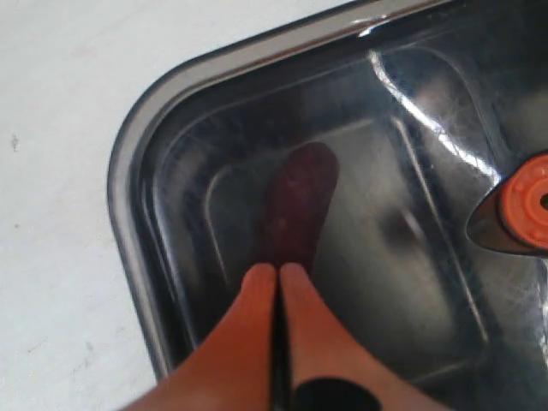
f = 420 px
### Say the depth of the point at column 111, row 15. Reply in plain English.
The point at column 111, row 15 lies at roughly 18.8 cm from the camera.

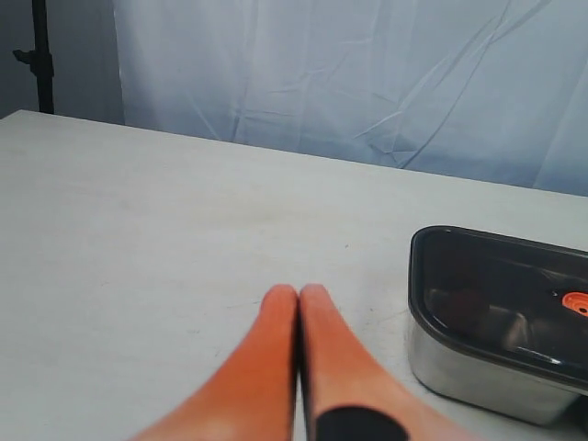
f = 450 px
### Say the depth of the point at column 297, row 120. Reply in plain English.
The point at column 297, row 120 lies at roughly 75.9 cm from the camera.

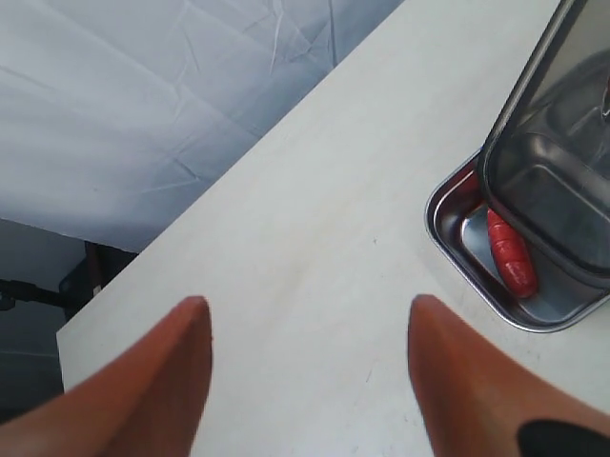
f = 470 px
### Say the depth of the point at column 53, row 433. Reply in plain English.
The point at column 53, row 433 lies at roughly 6.3 cm from the camera.

